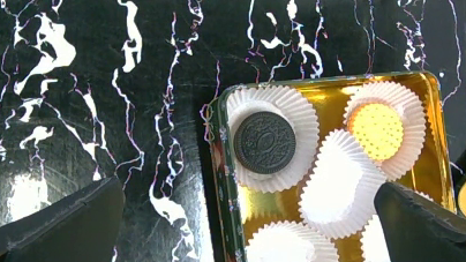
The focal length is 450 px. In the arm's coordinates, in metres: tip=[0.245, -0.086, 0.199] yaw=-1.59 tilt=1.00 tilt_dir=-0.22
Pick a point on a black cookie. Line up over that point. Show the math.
Black cookie: at (263, 137)
Spot straight below the gripper: (177, 186)
Offset right in the image ~ 0.058 m
Offset up in the image ~ 0.036 m
Image right, in the arm's axes = (cos(yaw), sin(yaw)) = (cos(-1.59), sin(-1.59)) = (-0.019, -1.000)
Image up, in the arm's axes = (-sin(yaw), cos(yaw)) = (1.000, -0.019)
Move = offset right * image right + offset up * image up = 0.058 * (-0.019, -1.000) + 0.036 * (1.000, -0.019) = (0.035, -0.059) m
Target = tip + move = (0.245, -0.086) + (0.035, -0.059) = (0.280, -0.145) m
Distance to move = sqrt(0.035**2 + (-0.059)**2) = 0.069 m
Lined up before the move (within 0.02 m)? 0.069 >= 0.02, so no
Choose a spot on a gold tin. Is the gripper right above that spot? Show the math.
Gold tin: at (430, 169)
Spot straight below the gripper: (177, 186)
Offset right in the image ~ 0.192 m
Offset up in the image ~ 0.016 m
Image right, in the arm's axes = (cos(yaw), sin(yaw)) = (cos(-1.59), sin(-1.59)) = (-0.019, -1.000)
Image up, in the arm's axes = (-sin(yaw), cos(yaw)) = (1.000, -0.019)
Move = offset right * image right + offset up * image up = 0.192 * (-0.019, -1.000) + 0.016 * (1.000, -0.019) = (0.012, -0.192) m
Target = tip + move = (0.245, -0.086) + (0.012, -0.192) = (0.257, -0.278) m
Distance to move = sqrt(0.012**2 + (-0.192)**2) = 0.192 m
Lined up (within 0.02 m)? 0.192 >= 0.02, so no
